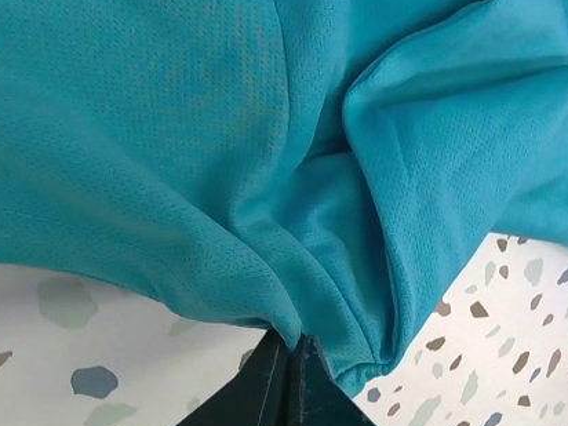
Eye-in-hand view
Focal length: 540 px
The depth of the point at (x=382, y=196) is 0.17 meters.
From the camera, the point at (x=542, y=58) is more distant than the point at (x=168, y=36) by 0.06 meters.
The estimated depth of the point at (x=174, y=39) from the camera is 0.15 meters.
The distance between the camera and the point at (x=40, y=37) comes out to 0.14 meters.
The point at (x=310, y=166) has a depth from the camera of 0.18 meters.
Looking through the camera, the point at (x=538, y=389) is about 0.34 meters away.
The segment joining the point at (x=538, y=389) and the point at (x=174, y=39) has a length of 0.32 meters.
